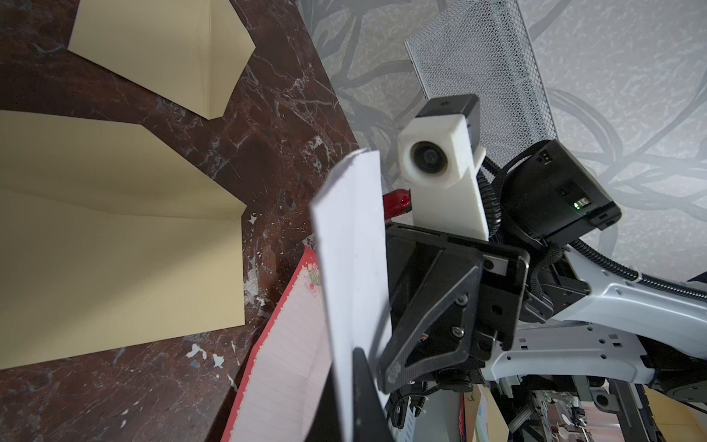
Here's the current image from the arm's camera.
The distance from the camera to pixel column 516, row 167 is 0.202 metres.
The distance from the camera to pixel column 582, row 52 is 0.479 metres.
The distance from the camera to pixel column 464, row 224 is 0.163 metres.
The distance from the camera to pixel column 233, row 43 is 0.322 metres.
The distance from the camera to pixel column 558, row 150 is 0.179 metres.
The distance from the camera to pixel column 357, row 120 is 0.677 metres.
